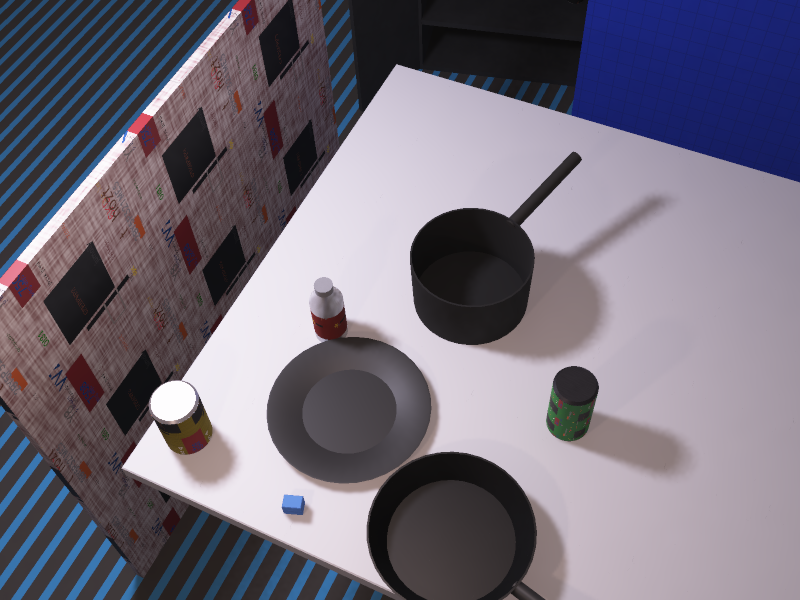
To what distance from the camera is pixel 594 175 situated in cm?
177.1

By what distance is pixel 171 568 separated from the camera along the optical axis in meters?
2.098

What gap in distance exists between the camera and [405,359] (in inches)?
60.73

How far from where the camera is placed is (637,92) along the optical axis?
7.833 ft

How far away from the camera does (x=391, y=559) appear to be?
1368 mm

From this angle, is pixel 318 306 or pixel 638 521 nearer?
pixel 638 521

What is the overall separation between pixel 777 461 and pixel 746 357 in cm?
18.3

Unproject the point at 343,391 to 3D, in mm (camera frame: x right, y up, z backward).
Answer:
(-90, -146, -1527)

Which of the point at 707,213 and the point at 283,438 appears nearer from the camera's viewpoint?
the point at 283,438

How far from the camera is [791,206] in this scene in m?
1.711

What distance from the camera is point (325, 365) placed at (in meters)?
1.550

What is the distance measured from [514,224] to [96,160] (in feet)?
5.467

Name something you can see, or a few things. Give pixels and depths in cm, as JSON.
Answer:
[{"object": "pot", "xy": [477, 268], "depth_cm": 165.5}, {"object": "can", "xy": [571, 403], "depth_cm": 136.9}]

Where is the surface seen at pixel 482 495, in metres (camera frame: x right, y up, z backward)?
(0.122, -0.290, -1.418)

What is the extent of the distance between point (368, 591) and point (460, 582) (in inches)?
29.85

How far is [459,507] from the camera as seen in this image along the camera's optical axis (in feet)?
4.621

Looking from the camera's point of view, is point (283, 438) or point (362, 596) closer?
point (283, 438)

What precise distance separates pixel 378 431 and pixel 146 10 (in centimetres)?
222.1
